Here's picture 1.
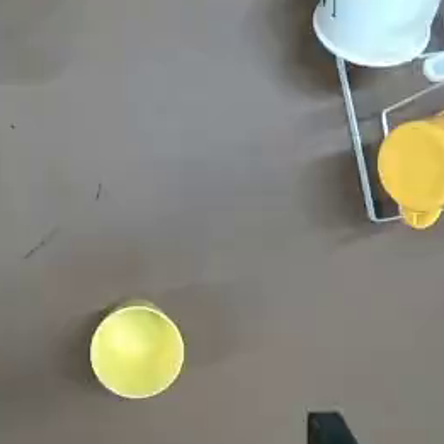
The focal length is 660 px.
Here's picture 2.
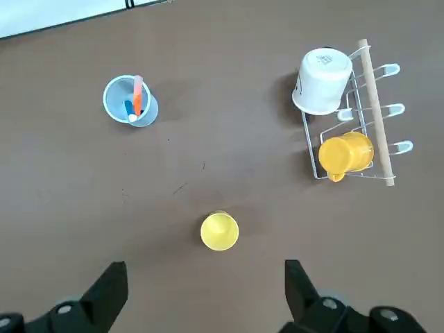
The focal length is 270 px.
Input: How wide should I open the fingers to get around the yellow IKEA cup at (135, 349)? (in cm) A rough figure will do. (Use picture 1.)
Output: 8 cm, roughly.
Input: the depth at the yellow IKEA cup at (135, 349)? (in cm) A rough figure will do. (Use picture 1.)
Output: Estimated at 60 cm.
